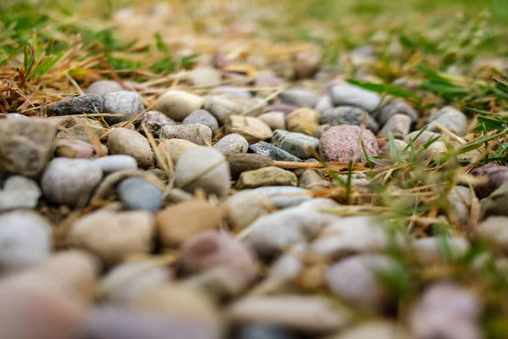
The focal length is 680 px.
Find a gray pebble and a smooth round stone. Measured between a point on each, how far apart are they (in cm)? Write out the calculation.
Gray pebble: at (140, 195), depth ≈ 39.0 cm
Smooth round stone: at (70, 180), depth ≈ 39.0 cm
Difference in the image plane ≈ 4.1 cm
Depth difference = 39.0 − 39.0 = 0.0 cm
Distance = √(difference in the image plane² + depth difference²) = √(4.1² + 0.0²) = 4.1 cm
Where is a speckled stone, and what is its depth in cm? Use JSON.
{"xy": [346, 144], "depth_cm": 47.6}
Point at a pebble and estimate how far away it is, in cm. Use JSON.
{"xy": [291, 313], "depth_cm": 31.5}
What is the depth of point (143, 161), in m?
0.437
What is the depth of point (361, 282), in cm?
33.2
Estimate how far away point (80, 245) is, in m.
0.352
